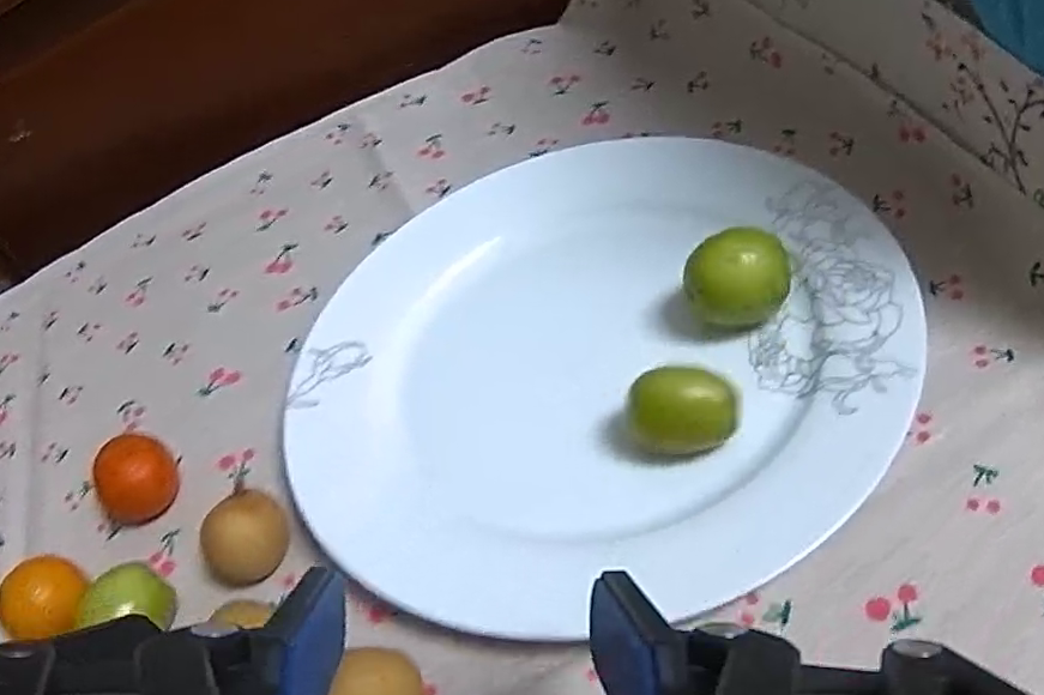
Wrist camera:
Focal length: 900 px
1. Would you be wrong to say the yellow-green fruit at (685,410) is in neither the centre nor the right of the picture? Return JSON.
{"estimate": "yes"}
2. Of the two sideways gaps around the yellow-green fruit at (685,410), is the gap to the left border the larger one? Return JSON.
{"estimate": "yes"}
